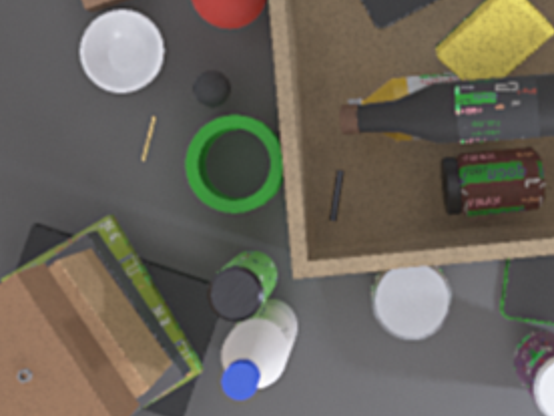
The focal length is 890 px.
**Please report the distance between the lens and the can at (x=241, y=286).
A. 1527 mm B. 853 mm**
B

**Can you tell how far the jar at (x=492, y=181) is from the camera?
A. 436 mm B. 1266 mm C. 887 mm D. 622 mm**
C

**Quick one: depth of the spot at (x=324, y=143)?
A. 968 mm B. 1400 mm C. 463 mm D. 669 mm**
A

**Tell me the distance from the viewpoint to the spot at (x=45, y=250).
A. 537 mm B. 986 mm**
B

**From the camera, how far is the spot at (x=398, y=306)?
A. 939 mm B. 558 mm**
A

